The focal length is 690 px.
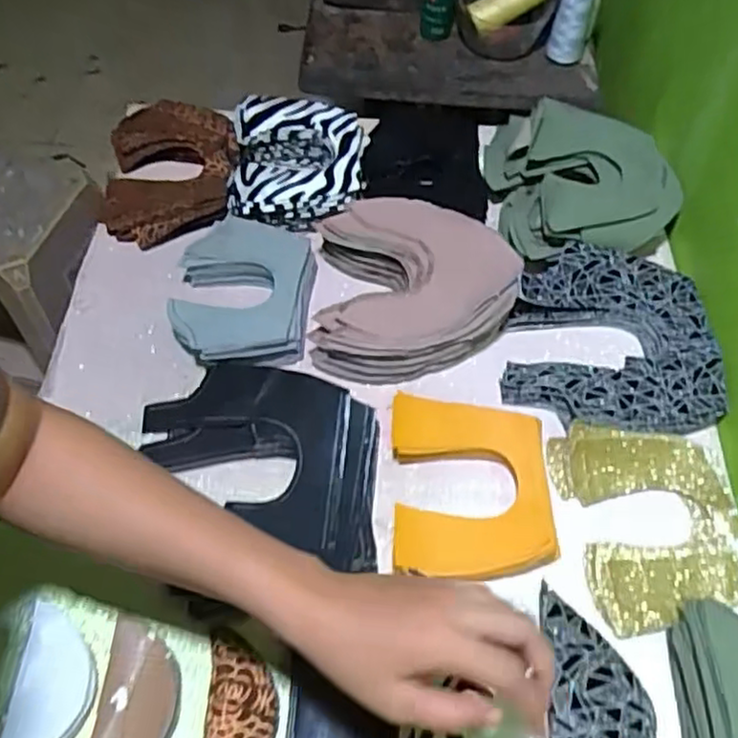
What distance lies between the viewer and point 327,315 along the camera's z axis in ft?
1.991

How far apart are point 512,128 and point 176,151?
36.6 centimetres

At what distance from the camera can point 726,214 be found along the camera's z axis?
0.650m

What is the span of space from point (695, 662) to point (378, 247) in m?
0.426

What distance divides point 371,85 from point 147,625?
694 millimetres

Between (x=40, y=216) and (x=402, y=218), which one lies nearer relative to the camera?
(x=402, y=218)

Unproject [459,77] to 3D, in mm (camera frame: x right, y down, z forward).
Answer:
(116, -373, 890)

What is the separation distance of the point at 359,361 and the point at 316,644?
30.6cm

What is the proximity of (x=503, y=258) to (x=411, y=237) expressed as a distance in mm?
91

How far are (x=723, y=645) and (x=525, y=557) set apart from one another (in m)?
0.142

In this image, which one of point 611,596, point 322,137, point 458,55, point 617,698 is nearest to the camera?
point 617,698

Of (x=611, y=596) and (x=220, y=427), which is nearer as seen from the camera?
(x=611, y=596)

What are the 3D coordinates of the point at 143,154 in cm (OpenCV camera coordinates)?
(-24.9, -23.7, 76.8)

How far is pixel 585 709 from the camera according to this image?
472 millimetres

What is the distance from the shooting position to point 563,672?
48.3 centimetres

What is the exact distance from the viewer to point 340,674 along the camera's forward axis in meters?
0.346

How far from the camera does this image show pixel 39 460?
1.224ft

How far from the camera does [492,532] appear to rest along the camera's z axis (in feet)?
1.763

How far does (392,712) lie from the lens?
13.35 inches

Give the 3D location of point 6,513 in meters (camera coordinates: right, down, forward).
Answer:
(-0.200, 0.080, 0.383)

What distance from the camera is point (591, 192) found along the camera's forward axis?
69.0cm

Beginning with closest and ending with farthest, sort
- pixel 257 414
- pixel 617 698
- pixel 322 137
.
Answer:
pixel 617 698, pixel 257 414, pixel 322 137
